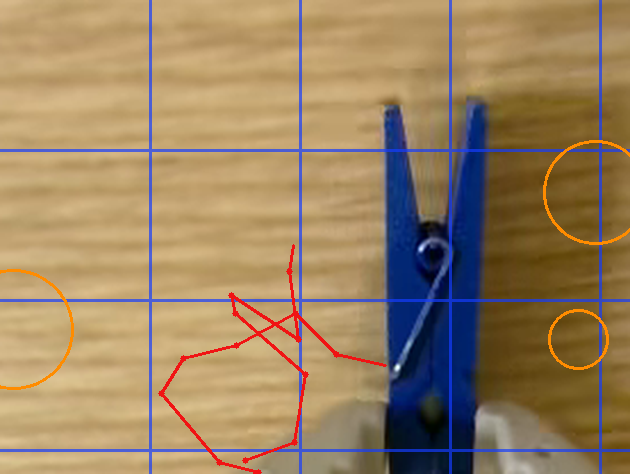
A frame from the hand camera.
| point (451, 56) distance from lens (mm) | 115 |
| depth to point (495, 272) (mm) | 120 |
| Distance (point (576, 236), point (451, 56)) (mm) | 25 |
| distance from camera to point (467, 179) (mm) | 111 |
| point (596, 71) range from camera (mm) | 113 |
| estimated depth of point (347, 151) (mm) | 119 |
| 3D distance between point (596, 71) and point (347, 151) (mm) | 30 |
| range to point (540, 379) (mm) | 122 |
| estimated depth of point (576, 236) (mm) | 117 |
